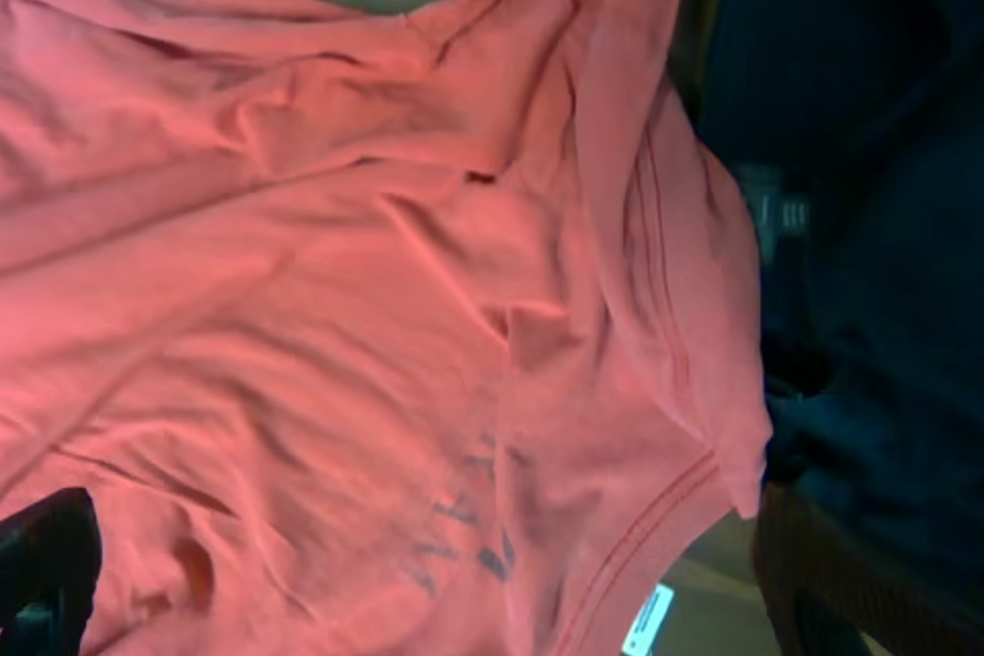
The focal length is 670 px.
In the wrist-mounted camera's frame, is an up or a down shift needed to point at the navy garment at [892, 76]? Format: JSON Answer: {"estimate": "up"}
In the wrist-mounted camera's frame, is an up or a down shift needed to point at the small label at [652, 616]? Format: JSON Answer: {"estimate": "down"}
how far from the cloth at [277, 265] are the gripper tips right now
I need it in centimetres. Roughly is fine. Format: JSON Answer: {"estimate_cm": 24}
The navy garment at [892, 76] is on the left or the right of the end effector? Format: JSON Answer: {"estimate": "right"}
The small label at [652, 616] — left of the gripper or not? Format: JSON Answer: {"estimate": false}
